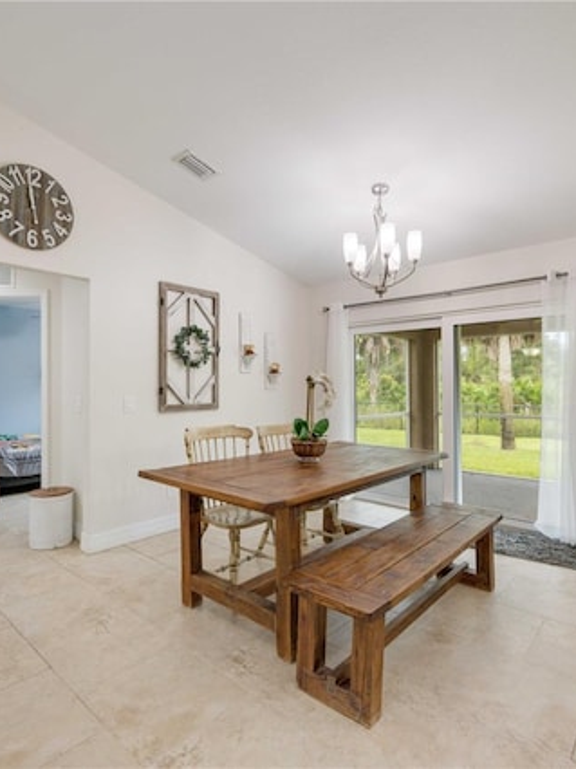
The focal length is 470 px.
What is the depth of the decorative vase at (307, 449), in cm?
285.5
